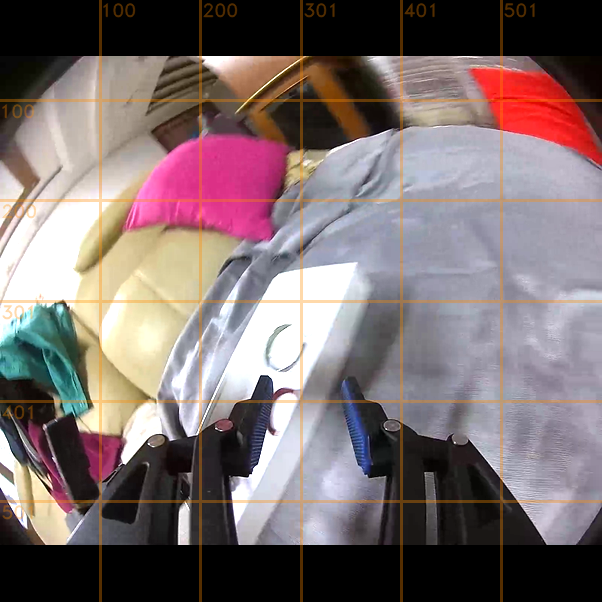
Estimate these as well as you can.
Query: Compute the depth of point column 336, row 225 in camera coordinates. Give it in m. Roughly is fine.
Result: 0.41 metres
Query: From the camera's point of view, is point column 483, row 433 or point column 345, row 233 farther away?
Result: point column 345, row 233
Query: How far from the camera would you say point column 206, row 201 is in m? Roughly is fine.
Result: 0.41 metres
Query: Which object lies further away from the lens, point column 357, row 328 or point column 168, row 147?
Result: point column 168, row 147
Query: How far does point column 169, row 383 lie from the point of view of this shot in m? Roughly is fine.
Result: 0.43 metres
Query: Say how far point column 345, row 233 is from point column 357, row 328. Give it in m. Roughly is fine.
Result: 0.21 metres
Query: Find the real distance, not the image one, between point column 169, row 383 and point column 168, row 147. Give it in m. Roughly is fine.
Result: 4.53 metres
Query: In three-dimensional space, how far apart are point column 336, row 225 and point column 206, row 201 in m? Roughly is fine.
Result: 0.28 metres
